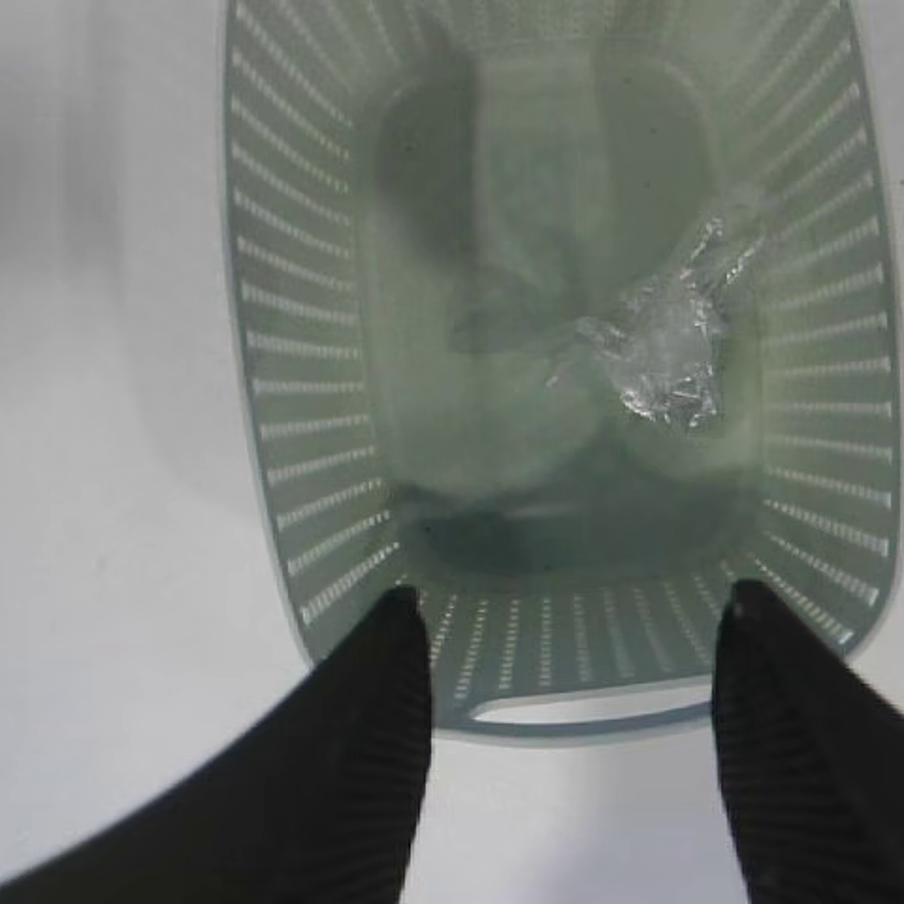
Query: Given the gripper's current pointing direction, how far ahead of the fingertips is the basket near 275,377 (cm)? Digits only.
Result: 12.1
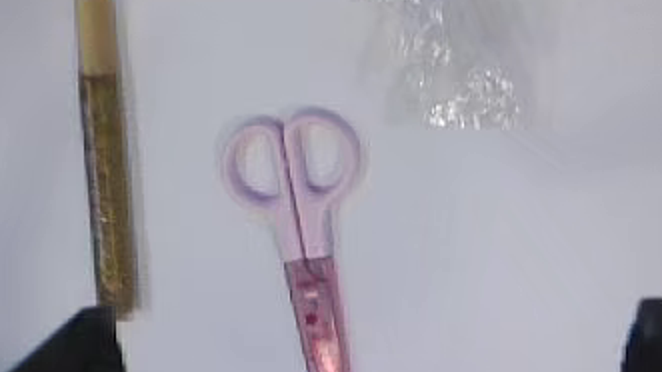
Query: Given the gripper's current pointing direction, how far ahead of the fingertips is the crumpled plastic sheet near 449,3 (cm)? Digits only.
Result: 23.4
